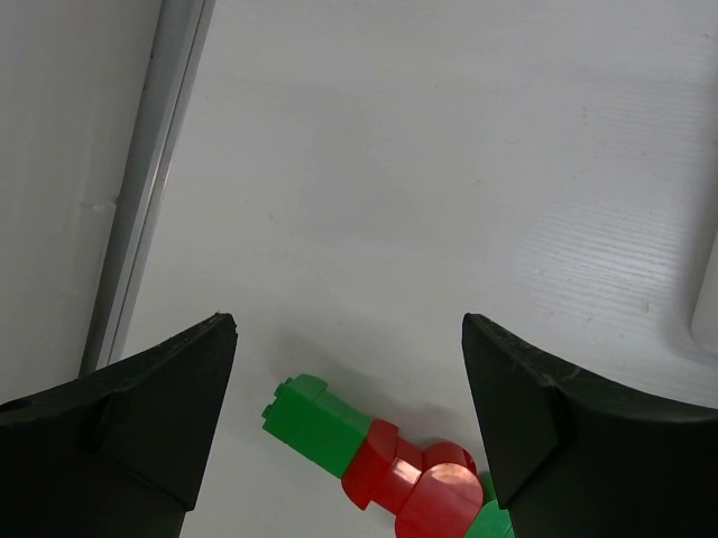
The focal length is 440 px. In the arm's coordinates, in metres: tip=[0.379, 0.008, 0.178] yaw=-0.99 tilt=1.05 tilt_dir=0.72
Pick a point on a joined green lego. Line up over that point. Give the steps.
Joined green lego: at (307, 417)
Going straight down, the gripper lands at: (409, 329)
Offset right in the image ~ -0.058 m
Offset up in the image ~ -0.054 m
Image right, in the arm's axes = (cos(yaw), sin(yaw)) = (cos(-0.99), sin(-0.99)) = (0.549, -0.836)
Image up, in the arm's axes = (-sin(yaw), cos(yaw)) = (0.836, 0.549)
Move = offset right * image right + offset up * image up = -0.058 * (0.549, -0.836) + (-0.054) * (0.836, 0.549) = (-0.077, 0.019) m
New position = tip + move = (0.379, 0.008) + (-0.077, 0.019) = (0.302, 0.027) m
Length of the move = sqrt((-0.077)**2 + 0.019**2) = 0.079 m
Lined up before moving (within 0.02 m)? 0.079 >= 0.02, so no
